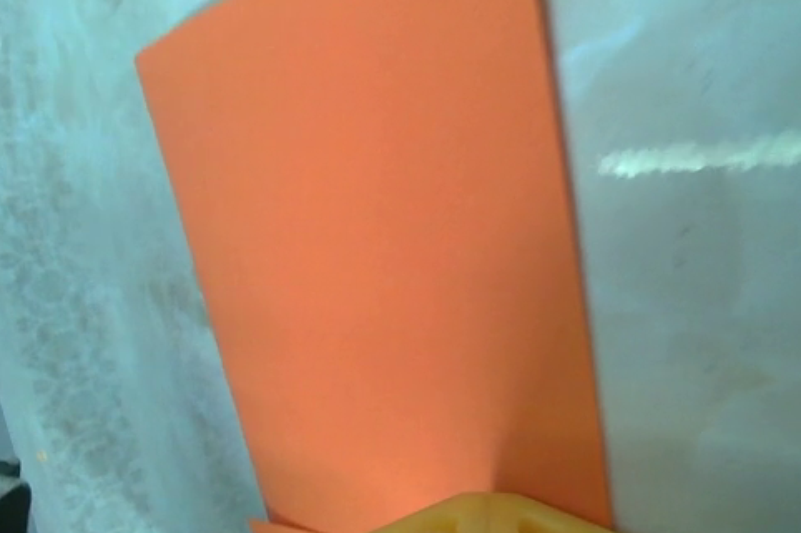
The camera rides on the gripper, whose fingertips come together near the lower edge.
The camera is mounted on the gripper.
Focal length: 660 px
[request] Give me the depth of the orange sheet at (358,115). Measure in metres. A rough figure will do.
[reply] 0.10
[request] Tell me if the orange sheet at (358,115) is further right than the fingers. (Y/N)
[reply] N
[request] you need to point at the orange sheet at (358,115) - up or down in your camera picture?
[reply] up
